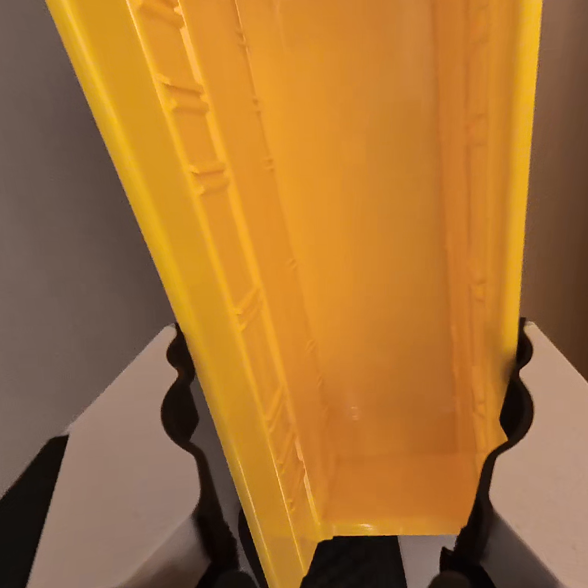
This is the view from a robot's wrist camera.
Are the camera and the surface at (159, 297) separated by more than 10 centimetres?
Options: No | Yes
Answer: Yes
I want to know how far the surface at (304, 322) is from the camera.
Options: 9.0 centimetres | 22.7 centimetres | 36.0 centimetres | 14.3 centimetres
Answer: 22.7 centimetres
What's the z-distance of the surface at (14, 533) from the camera?
Options: 12.1 centimetres | 7.0 centimetres
Answer: 7.0 centimetres
the surface at (356, 262) vs the surface at (553, 453), which is further away
Options: the surface at (356, 262) | the surface at (553, 453)
Answer: the surface at (356, 262)
